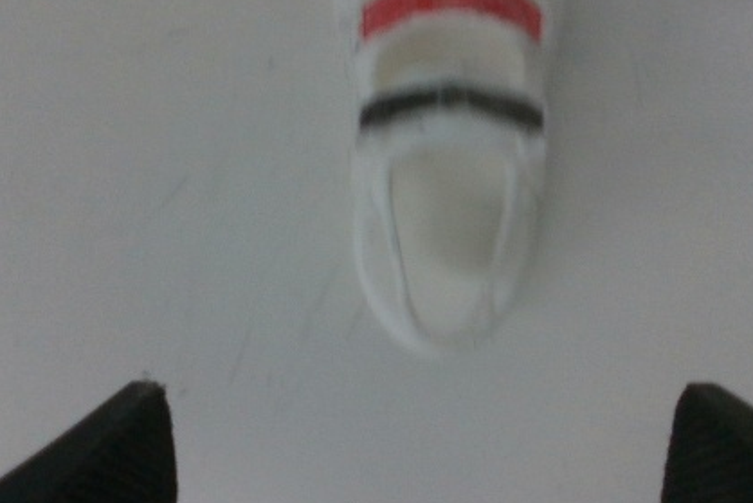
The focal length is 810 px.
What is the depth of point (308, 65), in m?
0.217
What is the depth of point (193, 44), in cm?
21.6
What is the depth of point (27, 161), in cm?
22.2
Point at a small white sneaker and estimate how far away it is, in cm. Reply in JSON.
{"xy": [449, 125], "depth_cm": 18.9}
